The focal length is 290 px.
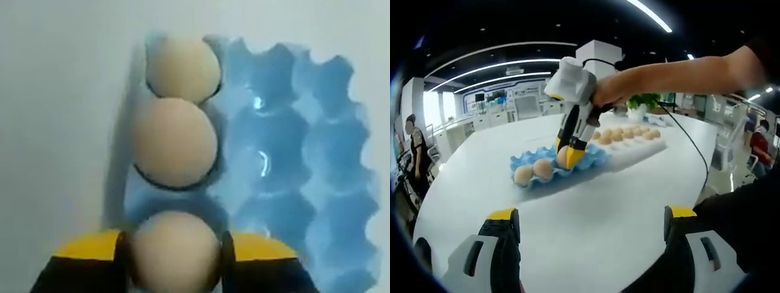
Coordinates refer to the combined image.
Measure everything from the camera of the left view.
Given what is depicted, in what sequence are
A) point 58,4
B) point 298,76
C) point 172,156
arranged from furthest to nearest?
point 58,4 → point 298,76 → point 172,156

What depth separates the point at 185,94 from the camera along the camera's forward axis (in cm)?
14.1

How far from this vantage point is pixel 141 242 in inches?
3.87

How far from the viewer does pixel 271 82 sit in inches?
6.78

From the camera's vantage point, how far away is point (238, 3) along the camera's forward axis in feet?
0.729

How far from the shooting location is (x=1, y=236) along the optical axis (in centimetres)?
14.7

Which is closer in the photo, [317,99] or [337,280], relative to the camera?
[337,280]

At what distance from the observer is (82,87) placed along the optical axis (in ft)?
0.600

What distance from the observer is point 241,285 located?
0.251 feet

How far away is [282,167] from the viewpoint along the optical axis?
6.03 inches

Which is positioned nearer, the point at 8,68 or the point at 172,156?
the point at 172,156

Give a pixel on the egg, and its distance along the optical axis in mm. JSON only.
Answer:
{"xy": [175, 258], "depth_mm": 92}

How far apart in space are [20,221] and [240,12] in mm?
229

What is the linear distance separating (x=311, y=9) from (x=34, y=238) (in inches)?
11.49

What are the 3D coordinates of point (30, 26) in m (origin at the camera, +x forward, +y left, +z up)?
(0.193, 0.137, 0.096)

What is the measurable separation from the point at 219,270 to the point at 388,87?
0.227 m

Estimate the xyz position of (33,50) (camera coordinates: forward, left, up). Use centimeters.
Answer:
(18.6, 12.6, 7.1)
